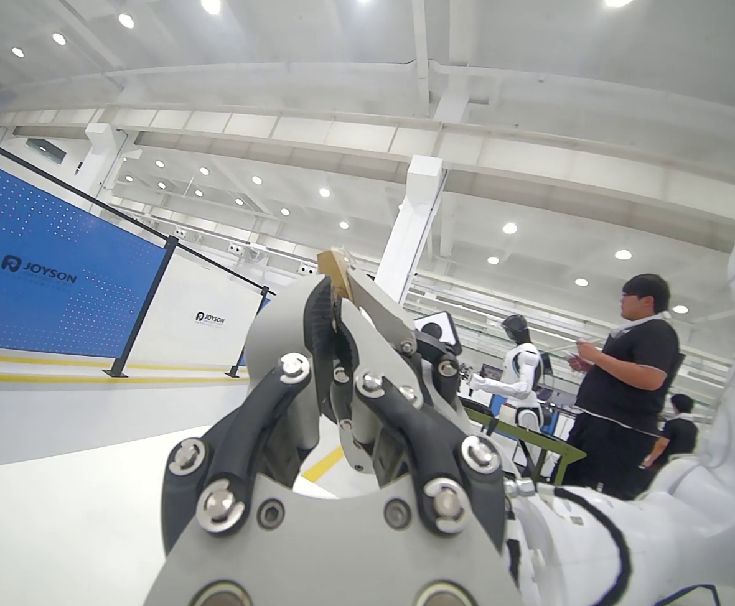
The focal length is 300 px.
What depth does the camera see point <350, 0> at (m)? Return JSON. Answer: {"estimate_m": 5.73}
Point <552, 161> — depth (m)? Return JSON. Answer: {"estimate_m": 6.52}
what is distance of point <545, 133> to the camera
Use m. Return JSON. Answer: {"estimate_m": 6.77}
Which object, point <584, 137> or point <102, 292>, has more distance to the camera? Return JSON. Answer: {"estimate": "point <584, 137>"}
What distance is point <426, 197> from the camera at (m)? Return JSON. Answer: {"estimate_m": 6.94}
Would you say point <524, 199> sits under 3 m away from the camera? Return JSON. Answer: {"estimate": false}
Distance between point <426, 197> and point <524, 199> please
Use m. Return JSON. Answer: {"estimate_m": 2.48}
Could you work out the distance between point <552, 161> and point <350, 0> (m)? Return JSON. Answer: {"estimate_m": 5.37}
